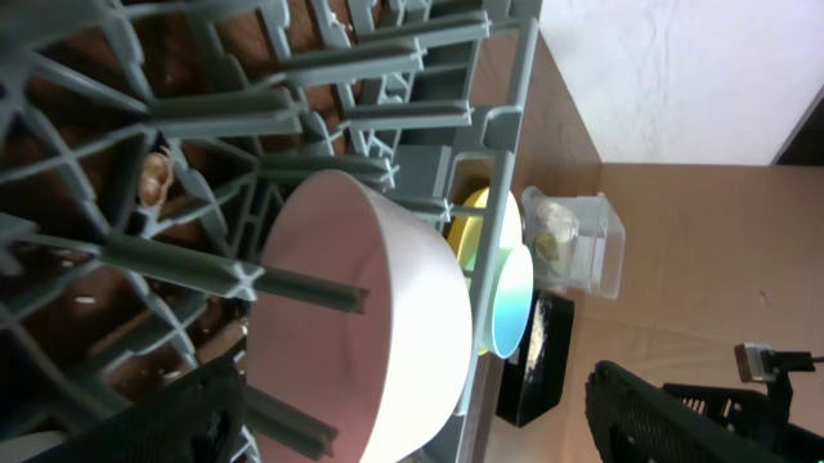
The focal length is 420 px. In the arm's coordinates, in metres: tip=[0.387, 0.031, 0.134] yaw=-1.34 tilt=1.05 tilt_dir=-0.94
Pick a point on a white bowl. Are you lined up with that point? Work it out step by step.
White bowl: at (393, 372)
Going straight down, the gripper lands at: (122, 291)
Gap right in the picture ≈ 0.024 m
Gap up in the picture ≈ -0.013 m
Picture right, in the arm's axes = (cos(yaw), sin(yaw)) = (cos(-1.34), sin(-1.34)) = (0.229, -0.973)
Picture up, in the arm's axes = (-sin(yaw), cos(yaw)) = (0.973, 0.229)
Move = gap right × picture right + gap up × picture up = 0.024 × (0.229, -0.973) + (-0.013) × (0.973, 0.229) = (-0.007, -0.026) m
Target = tip + move = (0.387, 0.031) + (-0.007, -0.026) = (0.380, 0.005) m
Length of the move = √((-0.007)² + (-0.026)²) = 0.027 m
Lined up (within 0.02 m)? 0.027 ≥ 0.02, so no
